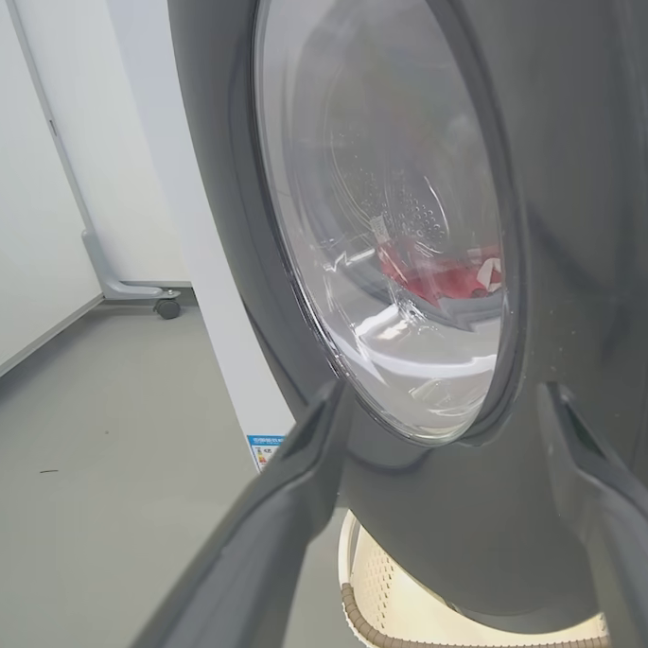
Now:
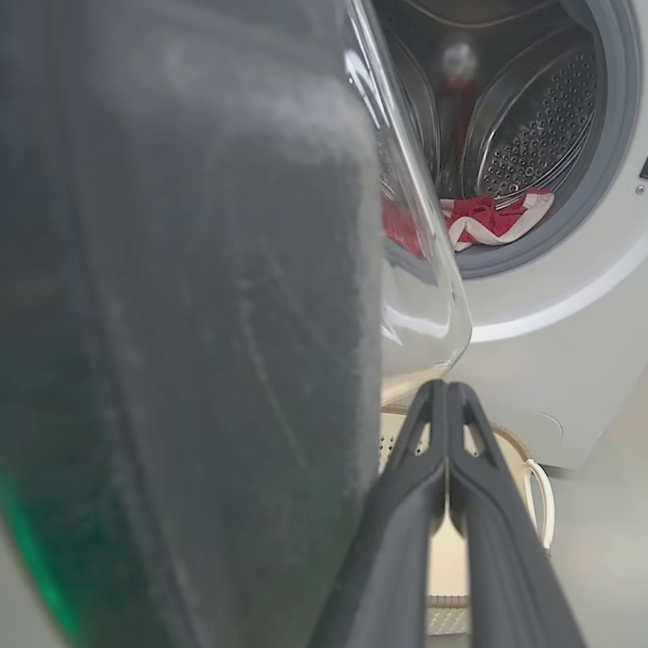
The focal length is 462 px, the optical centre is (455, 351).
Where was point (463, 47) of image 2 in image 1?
[461, 117]
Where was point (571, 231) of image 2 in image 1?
hidden
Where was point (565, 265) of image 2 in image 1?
hidden
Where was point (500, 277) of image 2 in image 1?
hidden
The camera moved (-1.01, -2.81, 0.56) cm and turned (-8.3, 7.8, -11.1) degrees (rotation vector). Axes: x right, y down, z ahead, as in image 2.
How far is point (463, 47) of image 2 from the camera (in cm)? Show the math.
Same point in image 1: (461, 117)
Lens distortion: too large to triangulate
Depth by eye: about 62.0 cm
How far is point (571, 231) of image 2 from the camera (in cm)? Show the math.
Same point in image 1: hidden, so can't triangulate
Depth by eye: about 45.7 cm
